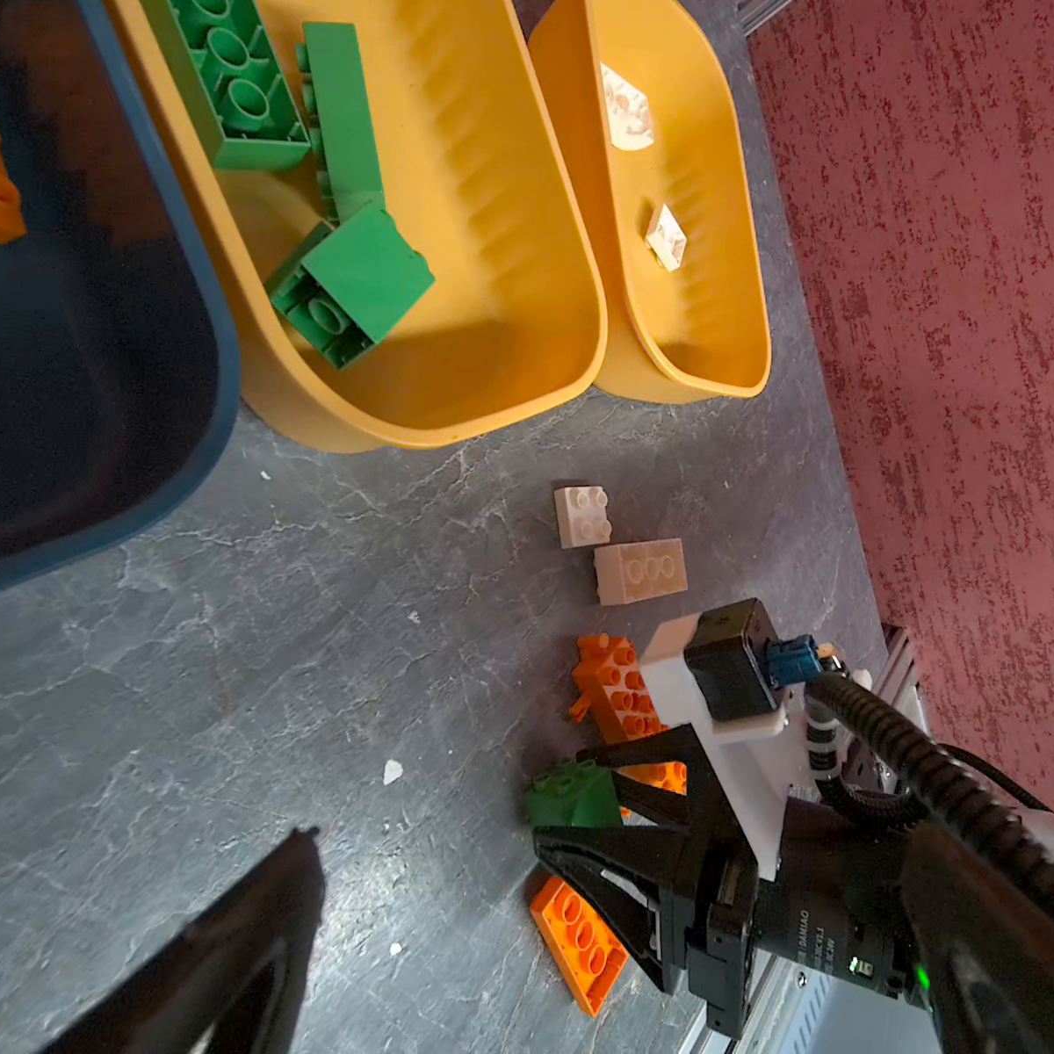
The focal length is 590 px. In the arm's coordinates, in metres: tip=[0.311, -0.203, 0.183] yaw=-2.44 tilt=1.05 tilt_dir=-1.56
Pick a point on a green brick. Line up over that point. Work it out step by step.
Green brick: pixel (331, 60)
Spot straight below the gripper: (247, 769)
Offset right in the image ≈ -0.019 m (measured parallel to the ground, though from here the point appears right of the landing spot)
Offset up in the image ≈ 0.246 m
Image right, in the arm's axes = (cos(yaw), sin(yaw)) = (cos(-2.44), sin(-2.44)) = (-0.764, -0.645)
Image up, in the arm's axes = (-sin(yaw), cos(yaw)) = (0.645, -0.764)
Move = offset right × image right + offset up × image up = -0.019 × (-0.764, -0.645) + 0.246 × (0.645, -0.764) = (0.173, -0.176) m
Target = tip + move = (0.311, -0.203) + (0.173, -0.176) = (0.484, -0.379) m
Distance to move = √(0.173² + (-0.176)²) = 0.247 m
Already lined up (within 0.02 m)? 0.247 ≥ 0.02, so no
